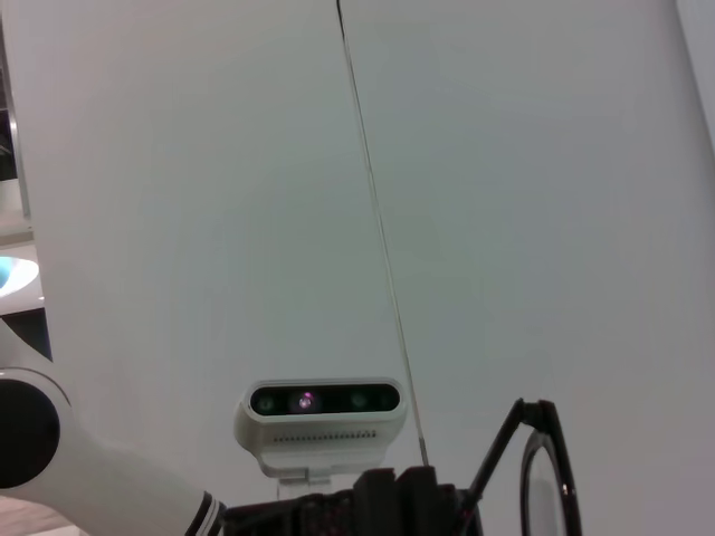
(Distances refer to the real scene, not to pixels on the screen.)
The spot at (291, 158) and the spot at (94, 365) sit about 31.1 cm from each other.
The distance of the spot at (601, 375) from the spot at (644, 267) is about 12.9 cm.
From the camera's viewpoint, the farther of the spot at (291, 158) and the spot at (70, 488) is the spot at (291, 158).
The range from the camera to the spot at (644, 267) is 75.4 cm.
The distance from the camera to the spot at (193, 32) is 77.5 cm.
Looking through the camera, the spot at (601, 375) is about 74.3 cm away.
